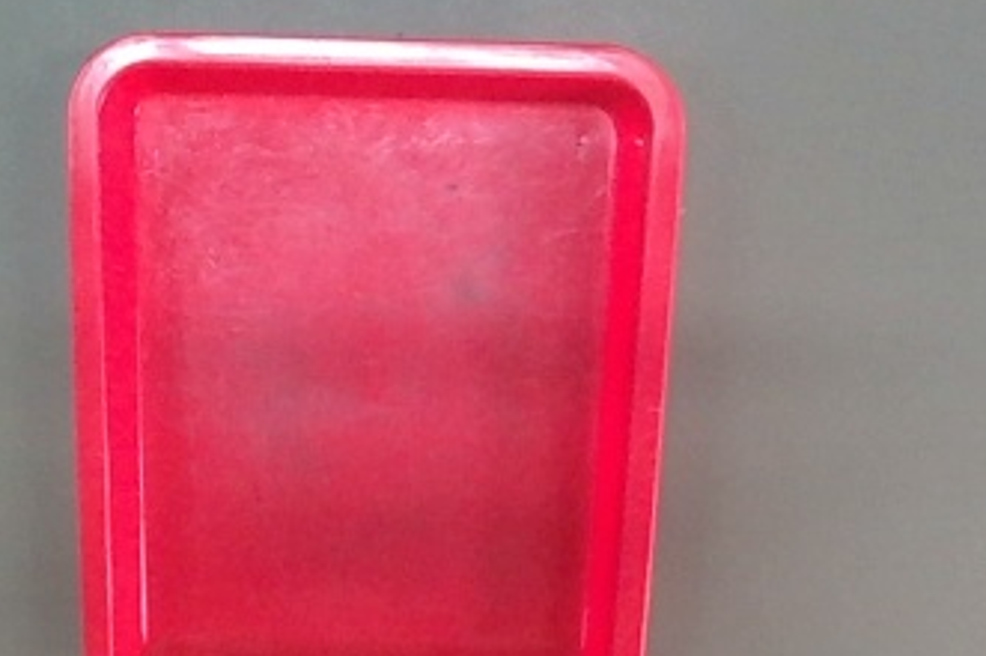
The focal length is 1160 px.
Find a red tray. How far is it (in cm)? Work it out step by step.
Position in the image: (373, 266)
Edges: (78, 391), (659, 404)
Span in the image = √((659 − 78)² + (404 − 391)²) = 581 px
Real span ≈ 26.2 cm
Depth = focal length × real span ÷ span in the image = 1160 × 26.2 ÷ 581 = 52.3 cm
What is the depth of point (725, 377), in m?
0.543
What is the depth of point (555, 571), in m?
0.564
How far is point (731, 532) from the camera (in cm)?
55.9
